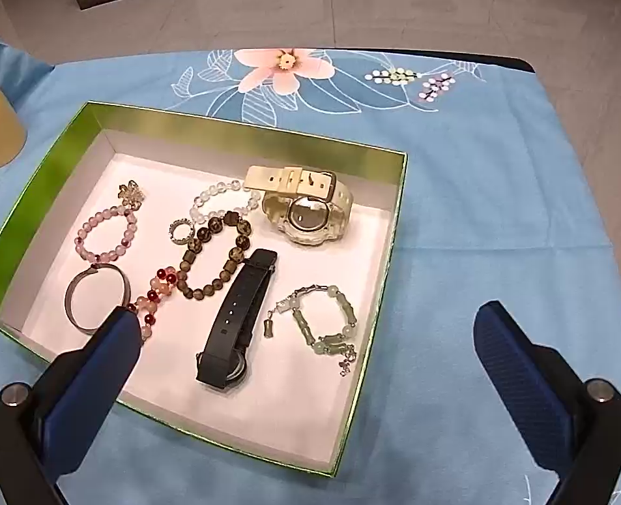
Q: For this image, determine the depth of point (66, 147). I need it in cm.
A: 28.6 centimeters.
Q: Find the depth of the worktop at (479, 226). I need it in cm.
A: 31.3 centimeters.
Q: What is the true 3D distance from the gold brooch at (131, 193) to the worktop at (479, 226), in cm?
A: 29.8 centimeters.
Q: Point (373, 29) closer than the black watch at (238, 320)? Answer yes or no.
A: No.
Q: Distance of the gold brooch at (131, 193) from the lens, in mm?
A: 322 millimeters.
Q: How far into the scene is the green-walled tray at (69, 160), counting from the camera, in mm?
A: 293 millimeters.
